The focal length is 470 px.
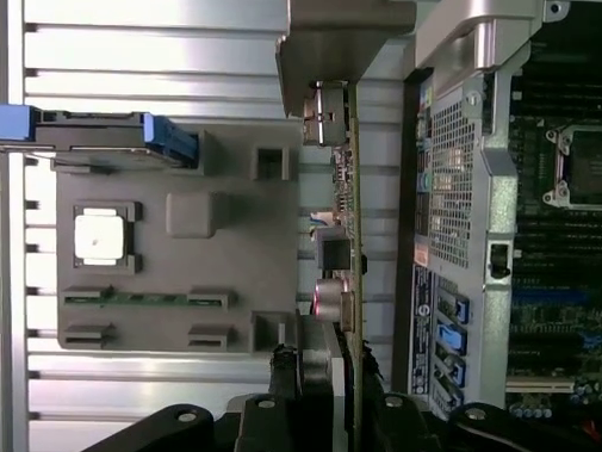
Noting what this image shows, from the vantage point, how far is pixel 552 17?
0.26 metres

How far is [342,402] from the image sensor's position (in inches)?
4.62

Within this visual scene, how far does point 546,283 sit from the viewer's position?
0.42 m

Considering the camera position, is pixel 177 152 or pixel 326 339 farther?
pixel 177 152

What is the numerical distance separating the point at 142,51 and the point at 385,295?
314mm

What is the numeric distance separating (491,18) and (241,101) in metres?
0.23

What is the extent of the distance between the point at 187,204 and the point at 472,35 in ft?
0.65

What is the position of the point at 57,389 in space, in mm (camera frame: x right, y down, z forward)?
(-229, 154, 439)

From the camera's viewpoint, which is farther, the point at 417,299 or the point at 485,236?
the point at 417,299

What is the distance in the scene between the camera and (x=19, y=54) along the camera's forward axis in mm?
419

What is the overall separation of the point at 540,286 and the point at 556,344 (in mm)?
55

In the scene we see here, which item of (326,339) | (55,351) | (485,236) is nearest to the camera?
(326,339)

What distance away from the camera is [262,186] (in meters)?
0.42

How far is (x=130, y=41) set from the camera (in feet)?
1.38

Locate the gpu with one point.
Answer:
(352,231)

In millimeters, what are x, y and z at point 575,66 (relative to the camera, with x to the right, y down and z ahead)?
(241, -140, 408)

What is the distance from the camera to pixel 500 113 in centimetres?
27.8

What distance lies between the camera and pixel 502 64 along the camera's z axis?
26.9 centimetres
